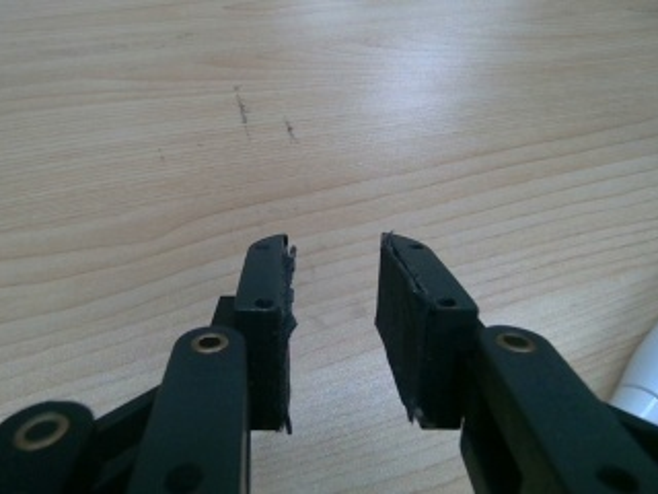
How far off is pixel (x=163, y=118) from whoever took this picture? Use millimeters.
215
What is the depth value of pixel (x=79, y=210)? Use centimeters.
17.9
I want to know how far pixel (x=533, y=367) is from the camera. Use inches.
2.7
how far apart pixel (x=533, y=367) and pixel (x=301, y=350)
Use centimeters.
10.1
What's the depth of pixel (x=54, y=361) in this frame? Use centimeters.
14.4
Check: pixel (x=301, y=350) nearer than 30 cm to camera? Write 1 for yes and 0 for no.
1
